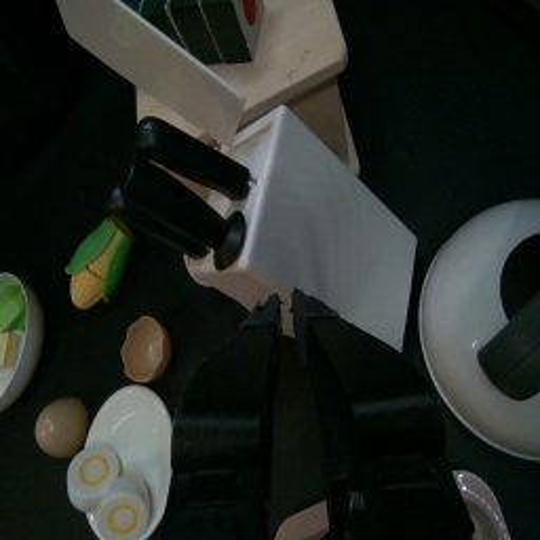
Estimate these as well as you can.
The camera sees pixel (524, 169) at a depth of 231 millimeters.
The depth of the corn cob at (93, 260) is 300 millimeters.
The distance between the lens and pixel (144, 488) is 256 millimeters.
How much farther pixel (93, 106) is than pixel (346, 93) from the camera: 120 millimeters.
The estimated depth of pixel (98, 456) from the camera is 266 millimeters.
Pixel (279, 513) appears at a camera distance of 229 millimeters.
